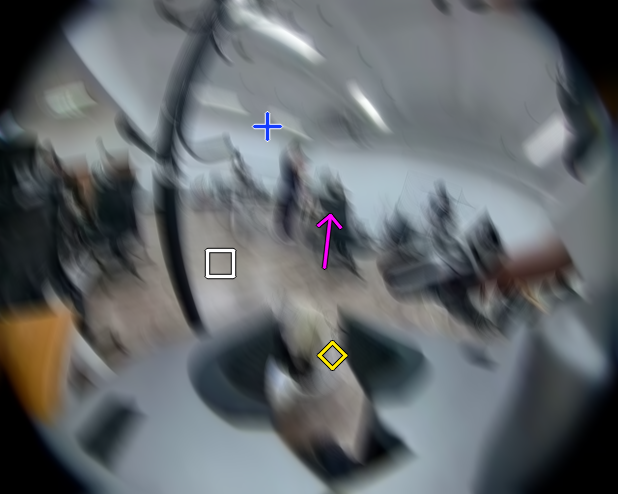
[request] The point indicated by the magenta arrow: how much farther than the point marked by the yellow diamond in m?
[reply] About 1.45 meters further away.
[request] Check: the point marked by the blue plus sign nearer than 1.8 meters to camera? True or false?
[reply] False
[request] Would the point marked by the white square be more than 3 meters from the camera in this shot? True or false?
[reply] False
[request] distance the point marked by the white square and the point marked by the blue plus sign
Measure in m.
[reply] Roughly 5.14 meters in a straight line.
